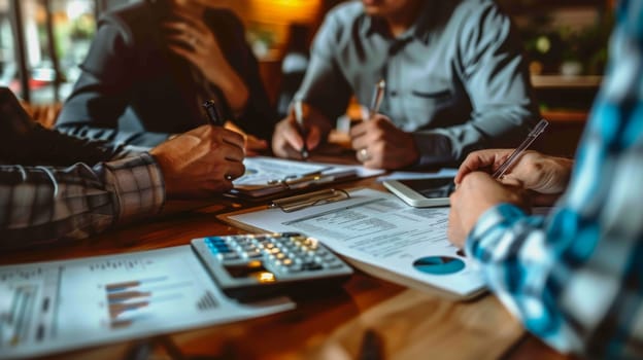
**Question:** Roughly how long would you say the metal clipboard clip at x=310, y=200 is? Report lengths in inches.
**Answer:** Roughly 3.8 inches.

